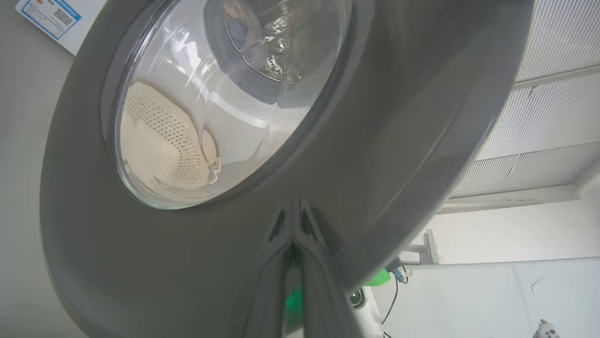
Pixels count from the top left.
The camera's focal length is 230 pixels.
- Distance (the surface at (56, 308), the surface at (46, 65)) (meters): 0.465
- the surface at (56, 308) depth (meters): 0.374
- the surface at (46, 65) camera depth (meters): 0.428
